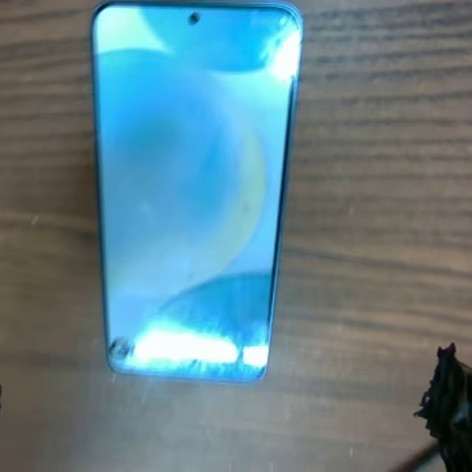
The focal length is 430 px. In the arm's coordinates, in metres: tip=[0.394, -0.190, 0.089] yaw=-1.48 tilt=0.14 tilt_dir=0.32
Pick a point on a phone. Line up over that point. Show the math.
Phone: pixel (194, 63)
Going straight down, the gripper lands at: (205, 251)
Offset right in the image ≈ -0.004 m
Offset up in the image ≈ 0.073 m
Image right, in the arm's axes = (cos(yaw), sin(yaw)) = (cos(-1.48), sin(-1.48)) = (0.091, -0.996)
Image up, in the arm's axes = (-sin(yaw), cos(yaw)) = (0.996, 0.091)
Move = offset right * image right + offset up * image up = -0.004 * (0.091, -0.996) + 0.073 * (0.996, 0.091) = (0.072, 0.011) m
Goal = tip + move = (0.394, -0.190) + (0.072, 0.011) = (0.466, -0.179) m
Length of the move = sqrt(0.072^2 + 0.011^2) = 0.073 m
Lined up before moving (within 0.02 m)? 0.073 >= 0.02, so no
